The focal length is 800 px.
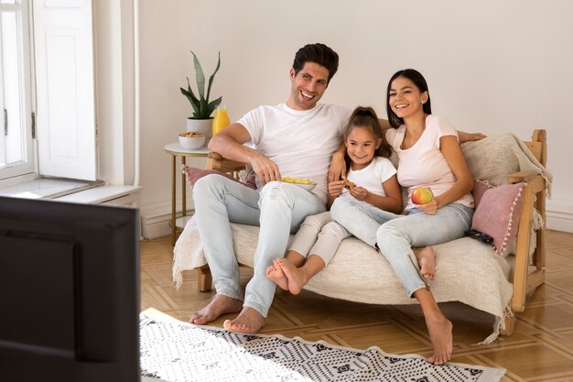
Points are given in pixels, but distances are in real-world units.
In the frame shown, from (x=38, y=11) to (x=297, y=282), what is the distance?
2.25 metres

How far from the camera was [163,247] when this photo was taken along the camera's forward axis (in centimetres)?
440

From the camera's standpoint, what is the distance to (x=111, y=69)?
14.3ft

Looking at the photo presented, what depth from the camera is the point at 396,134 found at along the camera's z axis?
3.53 metres

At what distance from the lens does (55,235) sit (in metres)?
0.98

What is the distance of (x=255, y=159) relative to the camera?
3.44 meters

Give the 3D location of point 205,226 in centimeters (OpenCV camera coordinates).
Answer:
(-34, 15, 334)

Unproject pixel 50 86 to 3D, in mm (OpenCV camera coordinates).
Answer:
(-1277, -565, 4340)

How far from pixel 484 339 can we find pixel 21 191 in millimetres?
2450

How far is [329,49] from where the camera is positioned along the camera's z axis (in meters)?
3.66

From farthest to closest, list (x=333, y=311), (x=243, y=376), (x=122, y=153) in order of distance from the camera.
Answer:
(x=122, y=153) > (x=333, y=311) > (x=243, y=376)

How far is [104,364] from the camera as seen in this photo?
1.00m

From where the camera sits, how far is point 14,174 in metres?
4.30

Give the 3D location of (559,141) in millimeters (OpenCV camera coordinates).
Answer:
(1651, -299, 4840)

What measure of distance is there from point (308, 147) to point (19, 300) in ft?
8.73

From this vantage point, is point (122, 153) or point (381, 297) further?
point (122, 153)

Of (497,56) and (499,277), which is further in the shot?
(497,56)

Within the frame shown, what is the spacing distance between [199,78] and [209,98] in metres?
0.49

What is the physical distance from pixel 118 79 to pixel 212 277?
1.47 m

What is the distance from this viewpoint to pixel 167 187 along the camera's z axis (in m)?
4.80

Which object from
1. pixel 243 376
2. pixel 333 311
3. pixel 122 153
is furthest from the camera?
pixel 122 153

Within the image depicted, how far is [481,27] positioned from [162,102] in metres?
1.99
